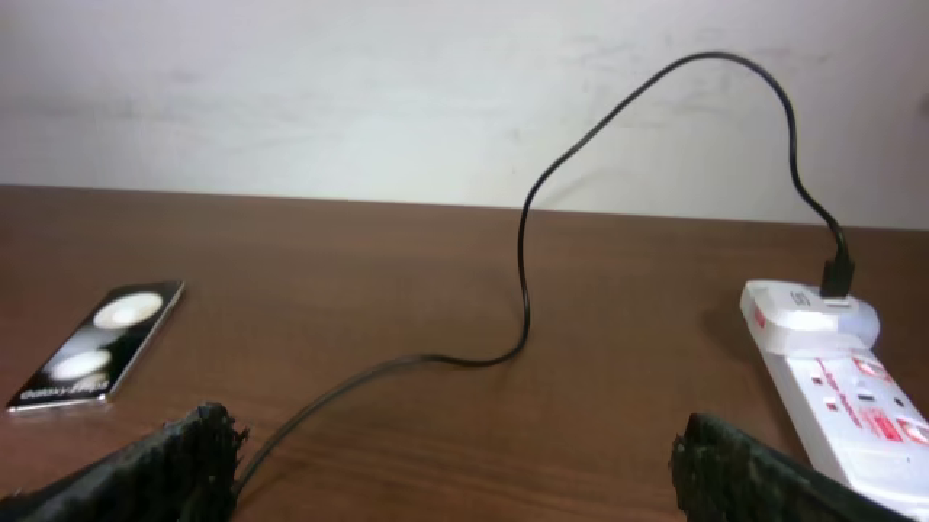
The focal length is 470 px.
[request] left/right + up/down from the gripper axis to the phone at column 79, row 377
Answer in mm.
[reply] Move 298 mm to the left and 163 mm down.
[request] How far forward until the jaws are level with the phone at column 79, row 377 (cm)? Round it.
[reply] Looks like 22 cm.
